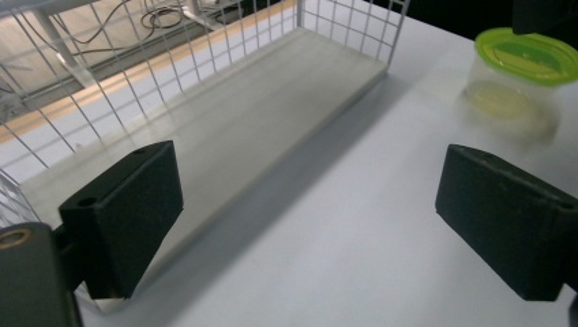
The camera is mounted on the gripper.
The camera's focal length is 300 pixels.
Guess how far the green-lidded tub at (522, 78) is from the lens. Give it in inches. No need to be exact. 11 inches
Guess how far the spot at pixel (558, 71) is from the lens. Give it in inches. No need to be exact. 12 inches
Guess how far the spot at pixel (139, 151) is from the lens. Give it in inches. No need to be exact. 3 inches
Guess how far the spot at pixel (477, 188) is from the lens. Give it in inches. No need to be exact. 3 inches
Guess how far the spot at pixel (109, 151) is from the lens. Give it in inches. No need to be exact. 11 inches
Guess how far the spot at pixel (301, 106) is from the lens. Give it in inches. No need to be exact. 13 inches
